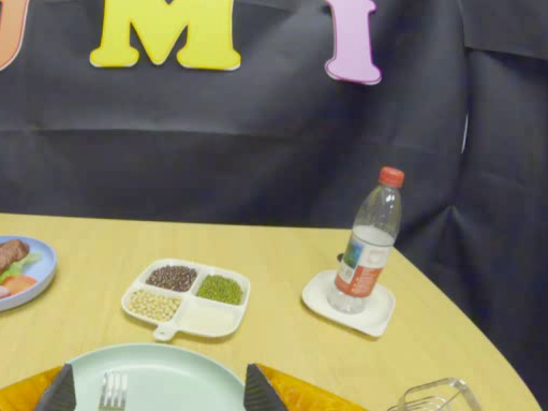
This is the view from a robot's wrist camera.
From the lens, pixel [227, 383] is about 11.5 inches away.
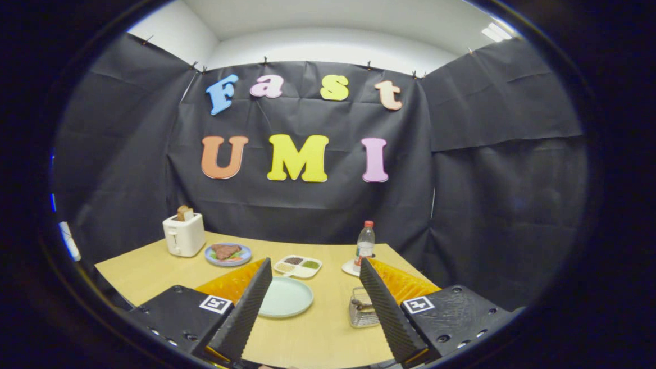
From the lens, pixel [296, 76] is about 39.9 inches away.
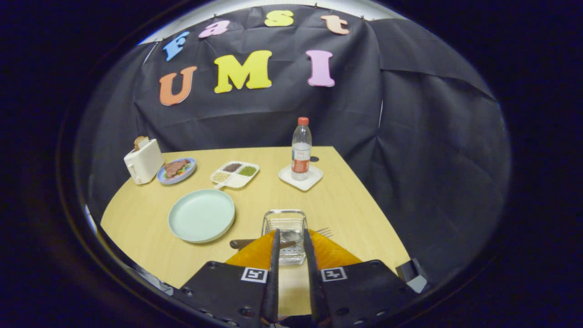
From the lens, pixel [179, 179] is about 17.0 inches away.
